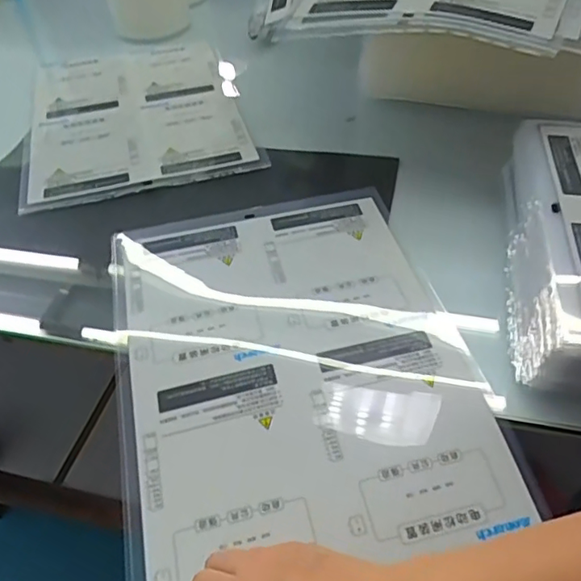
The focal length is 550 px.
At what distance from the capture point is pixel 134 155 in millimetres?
701

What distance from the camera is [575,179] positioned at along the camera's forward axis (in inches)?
19.74

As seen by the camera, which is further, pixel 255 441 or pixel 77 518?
pixel 77 518

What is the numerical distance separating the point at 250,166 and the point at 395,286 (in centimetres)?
25.5

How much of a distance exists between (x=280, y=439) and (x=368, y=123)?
516 millimetres

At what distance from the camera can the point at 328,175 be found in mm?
710

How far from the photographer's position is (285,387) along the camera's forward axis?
44.9cm

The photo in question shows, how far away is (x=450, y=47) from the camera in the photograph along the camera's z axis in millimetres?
543

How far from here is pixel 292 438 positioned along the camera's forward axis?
42.3cm

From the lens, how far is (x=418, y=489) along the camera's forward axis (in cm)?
39.2

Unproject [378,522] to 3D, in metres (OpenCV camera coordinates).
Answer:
(0.061, 0.160, 0.379)

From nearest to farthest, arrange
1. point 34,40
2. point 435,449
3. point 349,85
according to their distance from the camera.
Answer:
point 435,449, point 349,85, point 34,40

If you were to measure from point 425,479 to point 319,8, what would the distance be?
0.499 m

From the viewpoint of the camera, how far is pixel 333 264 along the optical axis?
551mm

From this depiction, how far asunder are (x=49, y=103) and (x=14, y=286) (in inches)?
40.95

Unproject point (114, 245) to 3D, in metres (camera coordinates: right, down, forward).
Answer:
(-0.181, -0.046, 0.567)

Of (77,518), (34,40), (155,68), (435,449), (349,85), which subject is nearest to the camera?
(435,449)

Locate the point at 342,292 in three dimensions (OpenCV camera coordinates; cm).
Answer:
(4.9, 0.2, 51.8)

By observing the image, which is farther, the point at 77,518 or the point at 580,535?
the point at 77,518

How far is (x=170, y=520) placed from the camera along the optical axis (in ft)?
1.284

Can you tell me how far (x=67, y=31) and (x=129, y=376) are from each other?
35.94 inches

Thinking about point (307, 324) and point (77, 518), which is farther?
point (77, 518)

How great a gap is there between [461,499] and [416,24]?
439mm
